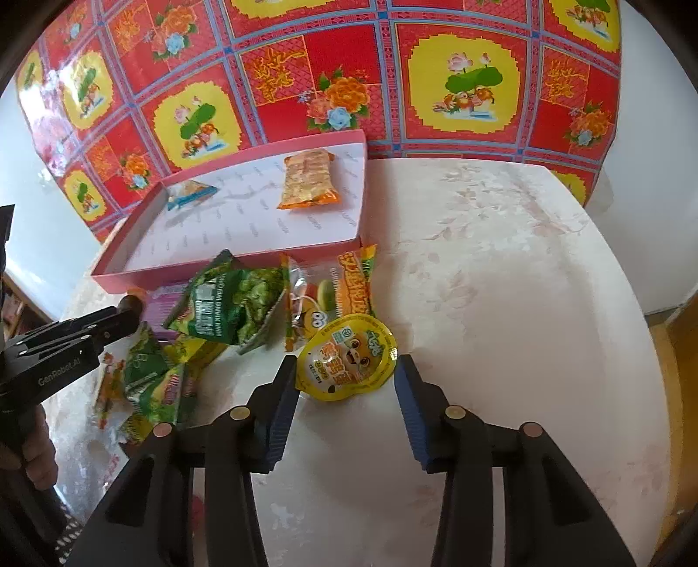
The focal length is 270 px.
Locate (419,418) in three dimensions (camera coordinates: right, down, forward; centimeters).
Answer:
(2.2, 4.0, 7.6)

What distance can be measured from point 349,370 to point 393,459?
47 millimetres

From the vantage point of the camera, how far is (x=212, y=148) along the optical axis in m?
0.253

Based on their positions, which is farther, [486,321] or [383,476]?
[486,321]

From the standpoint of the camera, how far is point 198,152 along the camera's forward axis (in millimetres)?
256

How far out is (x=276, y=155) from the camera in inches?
10.38

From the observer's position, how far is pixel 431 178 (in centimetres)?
22.2

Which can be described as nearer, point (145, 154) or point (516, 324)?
point (516, 324)

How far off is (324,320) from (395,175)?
170 millimetres

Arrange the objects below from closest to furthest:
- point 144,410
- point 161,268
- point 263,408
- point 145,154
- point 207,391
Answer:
point 263,408, point 144,410, point 207,391, point 161,268, point 145,154

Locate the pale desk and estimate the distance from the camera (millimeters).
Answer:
(502, 284), 144 millimeters

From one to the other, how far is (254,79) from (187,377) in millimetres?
267

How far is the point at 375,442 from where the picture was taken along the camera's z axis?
0.109 m

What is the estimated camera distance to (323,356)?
0.382 feet

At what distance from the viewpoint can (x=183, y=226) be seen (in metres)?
0.241

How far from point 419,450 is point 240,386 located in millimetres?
104

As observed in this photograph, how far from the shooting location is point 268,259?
0.486 ft

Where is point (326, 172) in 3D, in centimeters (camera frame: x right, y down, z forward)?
(-2.0, -9.9, 20.7)
